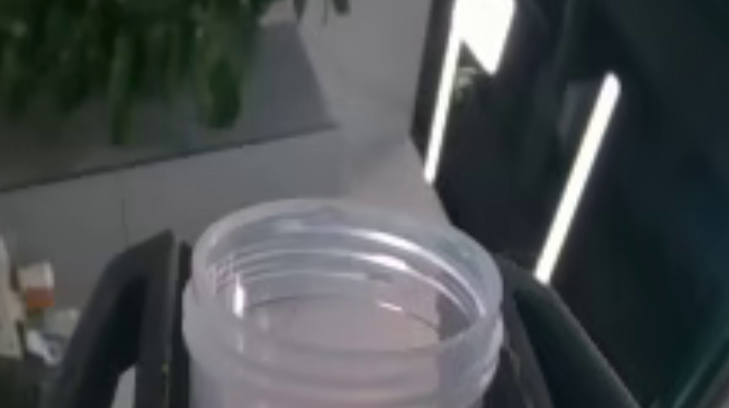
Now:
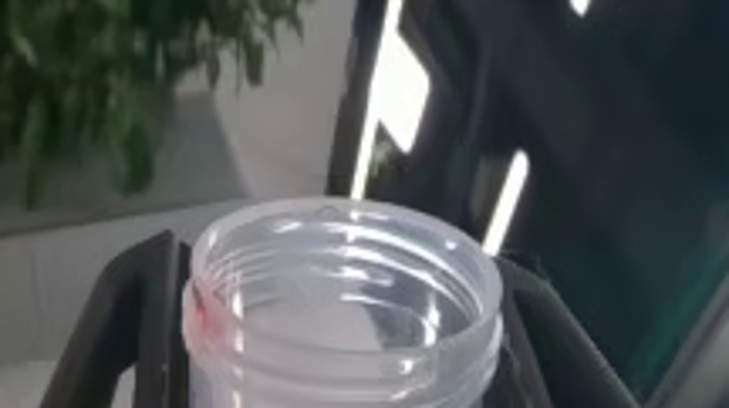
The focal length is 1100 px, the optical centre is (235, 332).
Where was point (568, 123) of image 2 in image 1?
[663, 41]
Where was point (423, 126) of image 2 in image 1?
[508, 49]
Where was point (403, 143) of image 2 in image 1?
[488, 67]
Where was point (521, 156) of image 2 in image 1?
[611, 79]
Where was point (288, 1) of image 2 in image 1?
out of view
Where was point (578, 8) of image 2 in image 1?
out of view
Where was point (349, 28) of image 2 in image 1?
out of view
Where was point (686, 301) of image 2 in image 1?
out of view
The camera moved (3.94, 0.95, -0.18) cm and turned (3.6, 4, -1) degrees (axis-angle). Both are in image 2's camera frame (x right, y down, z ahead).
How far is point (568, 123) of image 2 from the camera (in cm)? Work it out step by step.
Same point in image 1: (663, 41)
Lens distortion: small
With the camera's turn undone = (663, 41) rotated by (-3.6, -4, 1) degrees = (576, 126)
Shift in x = 576 − 568 = 8 px, too small to triangulate
Depth by eye ≈ 431.5 cm
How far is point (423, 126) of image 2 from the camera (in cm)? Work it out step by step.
Same point in image 1: (508, 49)
Lens distortion: small
With the camera's turn undone = (508, 49) rotated by (-3.6, -4, 1) degrees = (429, 129)
Shift in x = 429 − 423 = 6 px, too small to triangulate
Depth by eye ≈ 506.5 cm
